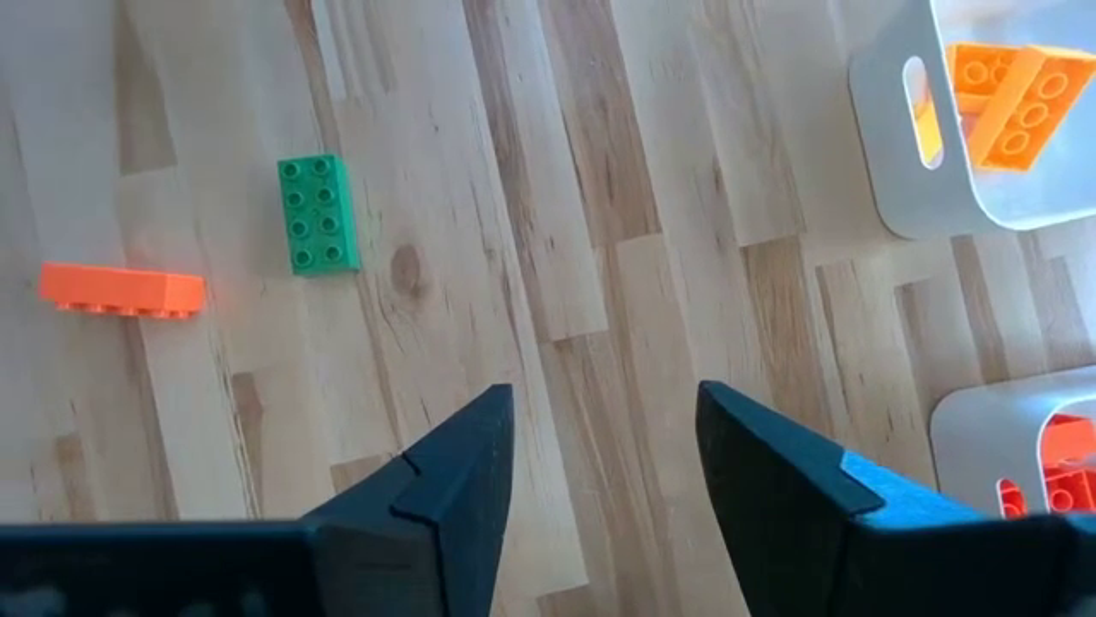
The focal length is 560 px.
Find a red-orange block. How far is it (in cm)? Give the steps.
Location: (81, 288)
Edge pixels: (120, 313), (124, 269)
Size in the image = sqrt((124 - 120)**2 + (313 - 269)**2) = 44 px
True size ~ 2.3 cm
Depth = focal length * true size / size in the image = 560 * 2.3 / 44 = 29.3 cm
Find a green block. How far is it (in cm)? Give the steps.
Location: (317, 199)
Edge pixels: (311, 156), (326, 273)
Size in the image = sqrt((326 - 311)**2 + (273 - 156)**2) = 118 px
True size ~ 6.5 cm
Depth = focal length * true size / size in the image = 560 * 6.5 / 118 = 30.8 cm
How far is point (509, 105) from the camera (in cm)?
33.4
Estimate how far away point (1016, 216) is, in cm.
34.4
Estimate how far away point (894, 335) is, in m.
0.344
